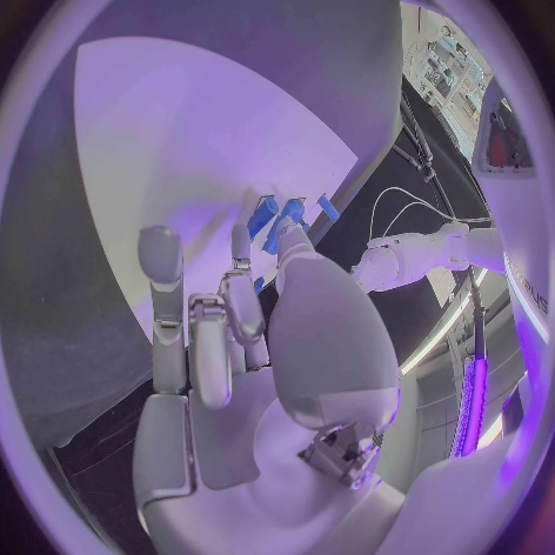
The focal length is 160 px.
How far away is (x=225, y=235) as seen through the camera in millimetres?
145

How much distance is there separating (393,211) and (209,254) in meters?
0.766

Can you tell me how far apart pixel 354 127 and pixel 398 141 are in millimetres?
594

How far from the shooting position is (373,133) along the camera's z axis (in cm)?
22.5

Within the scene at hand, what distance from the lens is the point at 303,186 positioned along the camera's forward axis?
187 millimetres

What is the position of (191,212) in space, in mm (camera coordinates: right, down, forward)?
(-58, -35, 94)

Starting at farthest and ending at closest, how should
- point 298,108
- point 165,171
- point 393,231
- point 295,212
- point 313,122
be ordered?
point 393,231 > point 295,212 > point 313,122 > point 298,108 > point 165,171

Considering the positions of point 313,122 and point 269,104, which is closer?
point 269,104

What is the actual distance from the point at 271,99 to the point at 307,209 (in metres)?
0.192

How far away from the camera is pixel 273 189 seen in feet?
0.483

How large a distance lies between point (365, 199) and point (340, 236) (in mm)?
194

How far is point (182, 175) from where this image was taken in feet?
0.232

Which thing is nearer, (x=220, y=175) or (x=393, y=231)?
(x=220, y=175)

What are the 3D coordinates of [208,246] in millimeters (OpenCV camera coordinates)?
(-63, -23, 136)

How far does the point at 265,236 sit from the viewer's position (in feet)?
0.575

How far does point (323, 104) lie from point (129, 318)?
0.785 ft

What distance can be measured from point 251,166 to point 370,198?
2.350 feet

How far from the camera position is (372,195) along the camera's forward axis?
612 millimetres

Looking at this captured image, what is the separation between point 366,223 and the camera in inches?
26.27

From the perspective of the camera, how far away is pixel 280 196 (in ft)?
0.539

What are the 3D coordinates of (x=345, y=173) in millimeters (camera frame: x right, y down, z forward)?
(133, -162, 270)

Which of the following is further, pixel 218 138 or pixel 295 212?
pixel 295 212

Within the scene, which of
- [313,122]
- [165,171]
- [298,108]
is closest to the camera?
[165,171]
